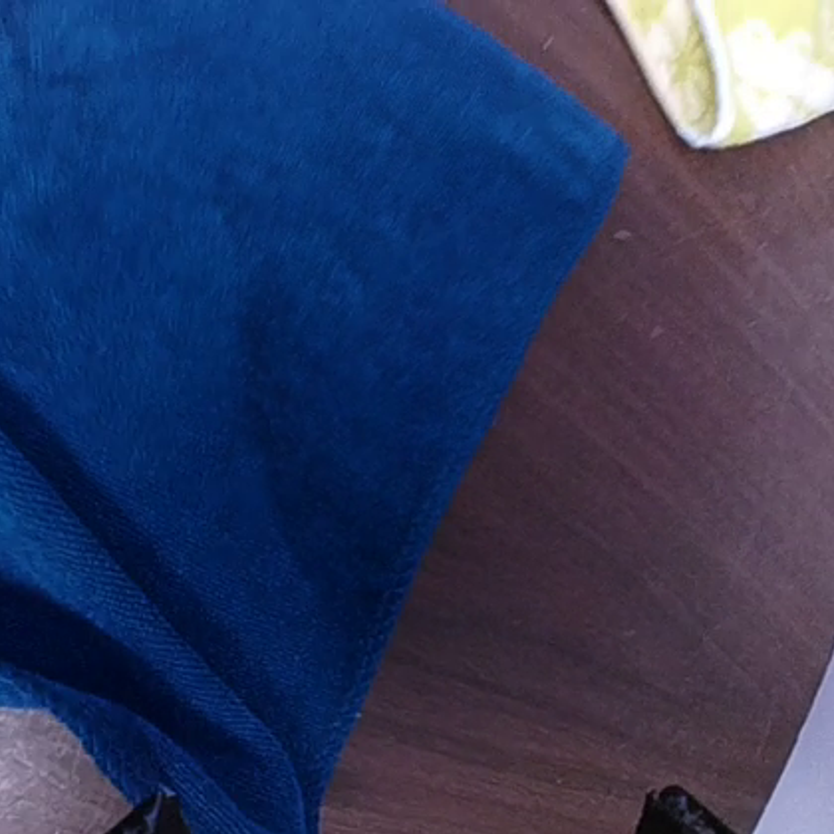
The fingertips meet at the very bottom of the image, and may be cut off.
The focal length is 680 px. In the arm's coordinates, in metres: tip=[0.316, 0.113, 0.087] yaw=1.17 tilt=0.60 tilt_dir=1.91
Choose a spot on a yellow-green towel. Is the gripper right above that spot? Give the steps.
Yellow-green towel: at (739, 70)
Going straight down, the gripper lands at: (287, 697)
Error right in the picture ≈ 0.158 m
Error up in the picture ≈ 0.196 m
Picture right, in the arm's axes = (cos(yaw), sin(yaw)) = (cos(1.17), sin(1.17)) = (0.390, 0.921)
Picture up, in the arm's axes = (-sin(yaw), cos(yaw)) = (-0.921, 0.390)
Move = error right · picture right + error up · picture up = 0.158 · (0.390, 0.921) + 0.196 · (-0.921, 0.390) = (-0.119, 0.222) m
New position = tip + move = (0.316, 0.113) + (-0.119, 0.222) = (0.197, 0.335) m
Length of the move = √((-0.119)² + 0.222²) = 0.252 m
Lined up (within 0.02 m)? 0.252 ≥ 0.02, so no
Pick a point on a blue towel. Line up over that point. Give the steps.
Blue towel: at (155, 298)
Going straight down, the gripper lands at: (287, 697)
Error right in the picture ≈ -0.029 m
Error up in the picture ≈ 0.091 m
Picture right, in the arm's axes = (cos(yaw), sin(yaw)) = (cos(1.17), sin(1.17)) = (0.390, 0.921)
Picture up, in the arm's axes = (-sin(yaw), cos(yaw)) = (-0.921, 0.390)
Move = error right · picture right + error up · picture up = -0.029 · (0.390, 0.921) + 0.091 · (-0.921, 0.390) = (-0.095, 0.009) m
New position = tip + move = (0.316, 0.113) + (-0.095, 0.009) = (0.221, 0.122) m
Length of the move = √((-0.095)² + 0.009²) = 0.095 m
Lined up before moving (within 0.02 m)? 0.095 ≥ 0.02, so no
